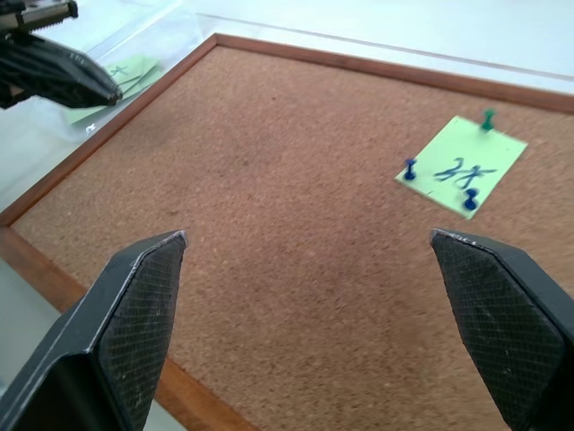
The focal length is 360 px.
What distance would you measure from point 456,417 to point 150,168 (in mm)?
257

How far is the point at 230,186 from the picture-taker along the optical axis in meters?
0.26

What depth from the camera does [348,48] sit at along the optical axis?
0.33 metres

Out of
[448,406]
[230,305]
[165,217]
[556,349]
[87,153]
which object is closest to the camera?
[556,349]

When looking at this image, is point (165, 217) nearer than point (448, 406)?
No

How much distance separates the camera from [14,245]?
260mm

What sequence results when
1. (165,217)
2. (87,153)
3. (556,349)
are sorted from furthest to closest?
(87,153)
(165,217)
(556,349)

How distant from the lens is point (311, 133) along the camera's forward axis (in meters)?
0.27

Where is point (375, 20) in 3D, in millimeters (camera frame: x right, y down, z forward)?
(90, -191, 343)

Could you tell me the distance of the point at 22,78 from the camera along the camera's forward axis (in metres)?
0.21

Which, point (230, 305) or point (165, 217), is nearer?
point (230, 305)

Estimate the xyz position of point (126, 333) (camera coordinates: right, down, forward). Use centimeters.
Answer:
(-2.9, 2.2, 6.4)

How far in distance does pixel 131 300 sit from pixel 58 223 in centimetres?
24.5

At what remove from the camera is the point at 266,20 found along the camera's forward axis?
39.2 cm

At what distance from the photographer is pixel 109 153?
304mm

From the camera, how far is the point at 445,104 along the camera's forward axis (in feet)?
0.84

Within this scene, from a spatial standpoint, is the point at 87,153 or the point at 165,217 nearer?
the point at 165,217

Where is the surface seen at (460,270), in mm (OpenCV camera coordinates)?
(44, 14, 87)

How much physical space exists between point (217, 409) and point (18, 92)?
23.0 cm

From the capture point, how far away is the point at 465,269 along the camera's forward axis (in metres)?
0.09

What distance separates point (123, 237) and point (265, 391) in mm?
145

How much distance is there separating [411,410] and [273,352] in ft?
0.22

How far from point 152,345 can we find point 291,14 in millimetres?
400
